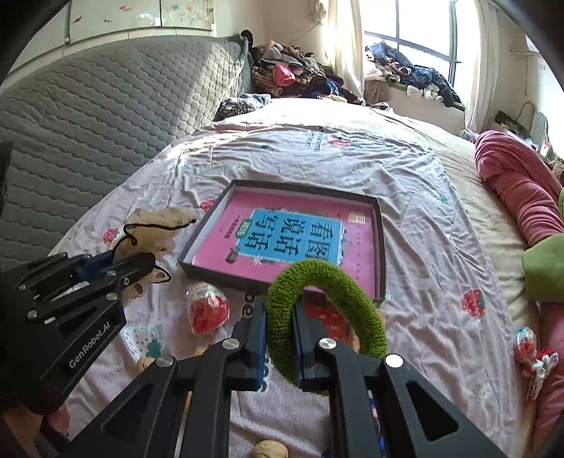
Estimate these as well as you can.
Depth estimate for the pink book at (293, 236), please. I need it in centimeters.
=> Roughly 37.1 centimeters from the viewpoint.
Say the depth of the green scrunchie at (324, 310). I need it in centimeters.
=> The green scrunchie at (324, 310) sits about 28.1 centimeters away.
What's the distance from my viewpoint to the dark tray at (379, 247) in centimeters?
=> Close to 33.1 centimeters.
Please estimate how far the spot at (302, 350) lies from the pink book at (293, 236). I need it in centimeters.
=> Around 30.5 centimeters, point to point.
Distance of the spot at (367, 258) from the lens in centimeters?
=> I'd estimate 33.1 centimeters.
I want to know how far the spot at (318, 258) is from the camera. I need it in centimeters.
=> 33.9 centimeters.
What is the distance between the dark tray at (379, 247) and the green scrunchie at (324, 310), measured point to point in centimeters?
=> Around 14.3 centimeters.
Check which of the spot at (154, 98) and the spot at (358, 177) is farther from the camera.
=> The spot at (154, 98) is the farther one.
